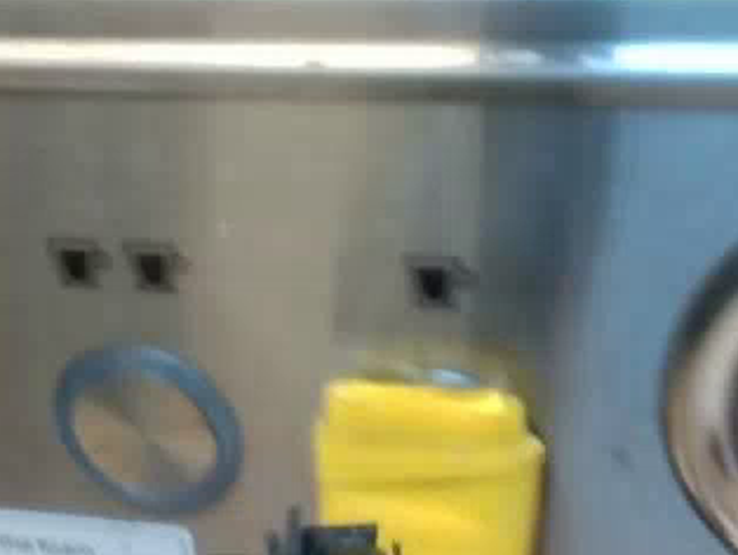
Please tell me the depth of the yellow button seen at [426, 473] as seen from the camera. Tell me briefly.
The yellow button seen at [426, 473] lies at roughly 13.4 cm from the camera.

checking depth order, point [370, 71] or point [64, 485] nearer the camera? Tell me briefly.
Comparing point [370, 71] with point [64, 485], the nearer to the camera is point [370, 71].

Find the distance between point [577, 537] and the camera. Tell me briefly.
From where the picture was taken, point [577, 537] is about 13.8 cm away.

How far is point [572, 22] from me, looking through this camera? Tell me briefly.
Point [572, 22] appears at a camera distance of 11.9 cm.

